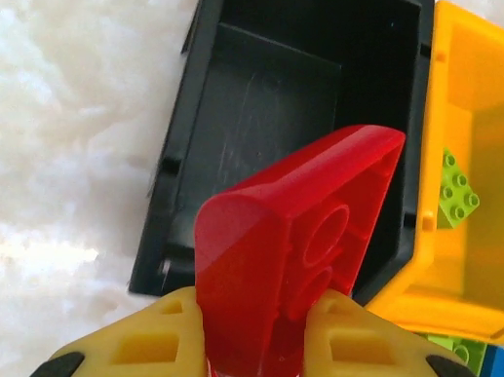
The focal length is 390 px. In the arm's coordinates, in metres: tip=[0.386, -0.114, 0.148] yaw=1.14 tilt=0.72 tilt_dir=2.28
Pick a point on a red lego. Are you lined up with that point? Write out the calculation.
Red lego: at (278, 243)
Going straight down, the gripper lands at: (186, 280)
Offset right in the picture ≈ -0.009 m (measured parallel to the ground, though from here the point appears right of the landing spot)
Offset up in the picture ≈ 0.017 m
Picture right, in the arm's axes = (cos(yaw), sin(yaw)) = (cos(1.14), sin(1.14)) = (0.418, 0.909)
Picture up, in the arm's axes = (-sin(yaw), cos(yaw)) = (-0.909, 0.418)
Move = offset right * picture right + offset up * picture up = -0.009 * (0.418, 0.909) + 0.017 * (-0.909, 0.418) = (-0.019, -0.001) m
Goal = tip + move = (0.386, -0.114) + (-0.019, -0.001) = (0.367, -0.115) m
Length of the move = sqrt((-0.019)^2 + (-0.001)^2) = 0.019 m
Lined up (within 0.02 m)? 0.019 < 0.02, so yes
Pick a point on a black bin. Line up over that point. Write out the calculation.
Black bin: at (308, 44)
Going straight down, the gripper lands at: (186, 280)
Offset right in the picture ≈ 0.080 m
Offset up in the picture ≈ 0.148 m
Picture right, in the arm's axes = (cos(yaw), sin(yaw)) = (cos(1.14), sin(1.14)) = (0.418, 0.909)
Picture up, in the arm's axes = (-sin(yaw), cos(yaw)) = (-0.909, 0.418)
Move = offset right * picture right + offset up * picture up = 0.080 * (0.418, 0.909) + 0.148 * (-0.909, 0.418) = (-0.101, 0.135) m
Goal = tip + move = (0.386, -0.114) + (-0.101, 0.135) = (0.285, 0.021) m
Length of the move = sqrt((-0.101)^2 + 0.135^2) = 0.169 m
Lined up before the move (within 0.02 m)? 0.169 >= 0.02, so no
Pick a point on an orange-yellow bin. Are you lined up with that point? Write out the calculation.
Orange-yellow bin: at (485, 280)
Going straight down, the gripper lands at: (186, 280)
Offset right in the picture ≈ 0.209 m
Offset up in the picture ≈ -0.005 m
Picture right, in the arm's axes = (cos(yaw), sin(yaw)) = (cos(1.14), sin(1.14)) = (0.418, 0.909)
Picture up, in the arm's axes = (-sin(yaw), cos(yaw)) = (-0.909, 0.418)
Move = offset right * picture right + offset up * picture up = 0.209 * (0.418, 0.909) + (-0.005) * (-0.909, 0.418) = (0.092, 0.188) m
Goal = tip + move = (0.386, -0.114) + (0.092, 0.188) = (0.478, 0.074) m
Length of the move = sqrt(0.092^2 + 0.188^2) = 0.209 m
Lined up (within 0.02 m)? 0.209 >= 0.02, so no
